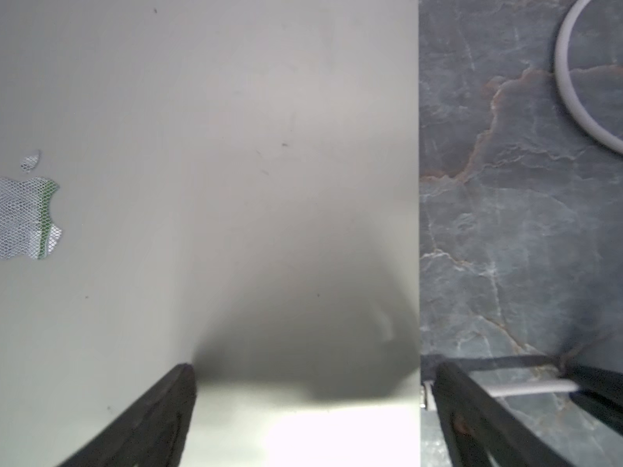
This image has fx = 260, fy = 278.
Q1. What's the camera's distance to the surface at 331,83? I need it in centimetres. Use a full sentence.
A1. In this image, the depth of the surface at 331,83 is roughly 10.4 centimetres.

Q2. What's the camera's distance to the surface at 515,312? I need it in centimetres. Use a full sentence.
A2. In this image, the depth of the surface at 515,312 is roughly 12.1 centimetres.

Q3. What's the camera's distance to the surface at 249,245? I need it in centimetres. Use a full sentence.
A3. In this image, the depth of the surface at 249,245 is roughly 10.2 centimetres.

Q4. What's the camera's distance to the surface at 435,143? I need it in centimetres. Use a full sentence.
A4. In this image, the depth of the surface at 435,143 is roughly 11.7 centimetres.

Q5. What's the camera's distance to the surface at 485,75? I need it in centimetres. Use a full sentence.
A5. In this image, the depth of the surface at 485,75 is roughly 11.8 centimetres.

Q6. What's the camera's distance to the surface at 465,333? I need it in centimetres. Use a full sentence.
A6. In this image, the depth of the surface at 465,333 is roughly 11.9 centimetres.

